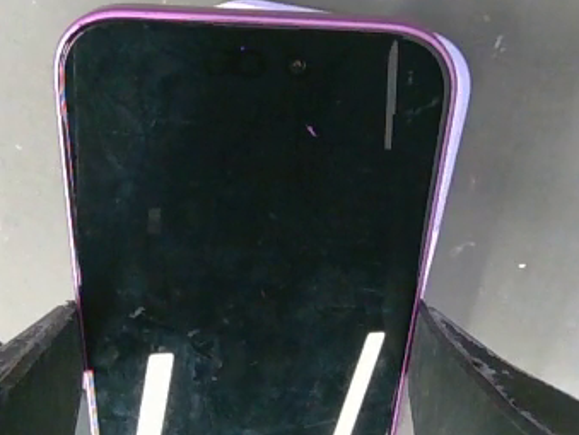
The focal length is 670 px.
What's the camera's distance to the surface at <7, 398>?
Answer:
0.092 m.
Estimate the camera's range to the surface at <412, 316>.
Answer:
0.137 m.
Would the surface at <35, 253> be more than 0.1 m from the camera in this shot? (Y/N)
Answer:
Y.
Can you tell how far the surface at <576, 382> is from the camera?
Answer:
0.186 m.
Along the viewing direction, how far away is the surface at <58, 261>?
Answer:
0.252 m.
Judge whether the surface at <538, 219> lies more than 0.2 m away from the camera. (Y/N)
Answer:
N.
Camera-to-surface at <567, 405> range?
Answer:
0.092 m.
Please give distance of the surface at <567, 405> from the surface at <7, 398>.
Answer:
0.078 m.
